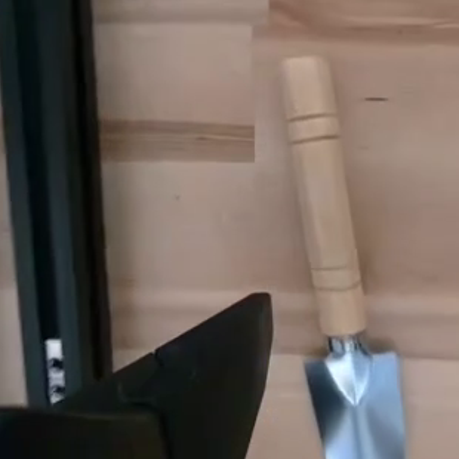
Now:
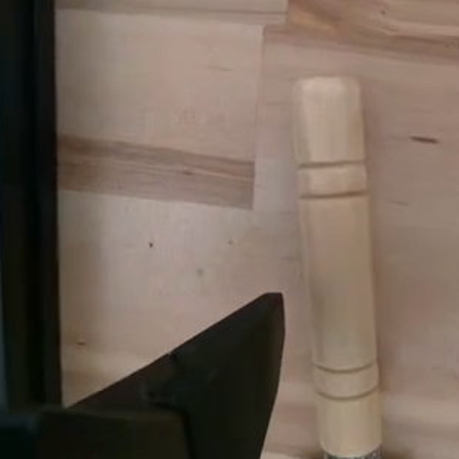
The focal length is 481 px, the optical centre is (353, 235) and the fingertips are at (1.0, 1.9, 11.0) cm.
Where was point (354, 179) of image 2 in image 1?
[330, 126]
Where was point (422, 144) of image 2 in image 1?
[375, 102]
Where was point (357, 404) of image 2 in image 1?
[346, 295]
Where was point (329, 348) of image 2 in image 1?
[321, 253]
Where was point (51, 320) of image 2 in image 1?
[104, 265]
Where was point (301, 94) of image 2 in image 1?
[286, 68]
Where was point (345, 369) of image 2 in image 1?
[335, 266]
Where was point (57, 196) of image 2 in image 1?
[101, 169]
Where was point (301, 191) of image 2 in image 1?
[291, 139]
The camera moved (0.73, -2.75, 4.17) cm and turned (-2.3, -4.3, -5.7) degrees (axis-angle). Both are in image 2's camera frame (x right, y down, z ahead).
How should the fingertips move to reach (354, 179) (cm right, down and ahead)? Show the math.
Match in image 1: (330, 126)
Lens distortion: small
Without the rotation = (330, 126) rotated by (2.3, 4.3, 5.7) degrees = (378, 106)
Shift in y = 106 - 179 = -73 px
Pixels from centre = 106 - 235 = -129 px
Depth = (focal length × move down - pixels from centre × move ahead) / shift = (481 × (-2.75) - (-129) × 4.17) / (-73) = (-1322.75 - (-537.93)) / (-73) = -784.82 / (-73) = 10.8 cm
Right of the camera = (x - centre x) × depth / focal length = (354 - 353) × 10.8 / 481 = 0.0 cm
Down from the camera = (y - centre y) × depth / focal length = (179 - 235) × 10.8 / 481 = -1.3 cm
From the fingertips = (right, down, depth) - fingertips = (0.0, -1.3, 10.8) - (1.0, 1.9, 11.0) = (-1.0, -3.2, -0.2) cm
If I closed now, would that point be between the fingertips? no
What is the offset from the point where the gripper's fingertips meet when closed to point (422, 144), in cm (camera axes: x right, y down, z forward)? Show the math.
Match in image 1: (375, 102)
Lens distortion: small
Without the rotation = (375, 102) rotated by (2.3, 4.3, 5.7) degrees = (426, 85)
Shift in y = 85 - 144 = -59 px
Pixels from centre = 85 - 235 = -150 px
Depth = (focal length × move down - pixels from centre × move ahead) / shift = (481 × (-2.75) - (-150) × 4.17) / (-59) = (-1322.75 - (-625.5)) / (-59) = -697.25 / (-59) = 11.8 cm
Right of the camera = (x - centre x) × depth / focal length = (422 - 353) × 11.8 / 481 = 1.7 cm
Down from the camera = (y - centre y) × depth / focal length = (144 - 235) × 11.8 / 481 = -2.2 cm
From the fingertips = (right, down, depth) - fingertips = (1.7, -2.2, 11.8) - (1.0, 1.9, 11.0) = (0.7, -4.1, 0.8) cm
If I closed now, would that point be between the fingertips? no
